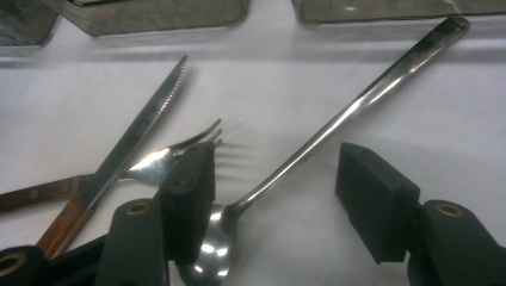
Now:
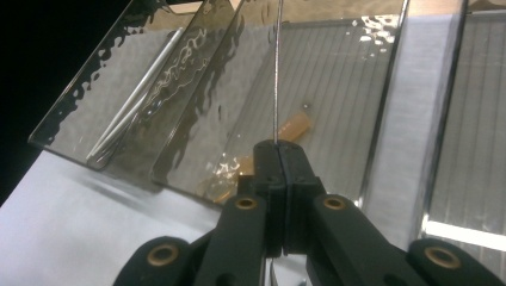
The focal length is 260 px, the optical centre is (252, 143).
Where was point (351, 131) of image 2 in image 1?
out of view
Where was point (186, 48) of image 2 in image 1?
out of view
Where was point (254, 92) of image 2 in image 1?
out of view
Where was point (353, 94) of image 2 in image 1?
out of view
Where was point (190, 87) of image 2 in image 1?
out of view
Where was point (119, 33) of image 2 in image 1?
out of view
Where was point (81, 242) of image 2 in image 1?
out of view
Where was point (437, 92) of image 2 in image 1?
out of view
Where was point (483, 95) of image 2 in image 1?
out of view
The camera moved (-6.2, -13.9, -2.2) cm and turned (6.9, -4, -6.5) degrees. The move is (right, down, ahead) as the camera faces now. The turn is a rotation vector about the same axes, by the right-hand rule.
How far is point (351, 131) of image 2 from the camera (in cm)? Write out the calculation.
In image 1: out of view, so can't triangulate
Depth ≈ 23.8 cm
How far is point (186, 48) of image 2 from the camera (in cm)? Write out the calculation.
In image 1: out of view, so can't triangulate
Depth ≈ 28.4 cm
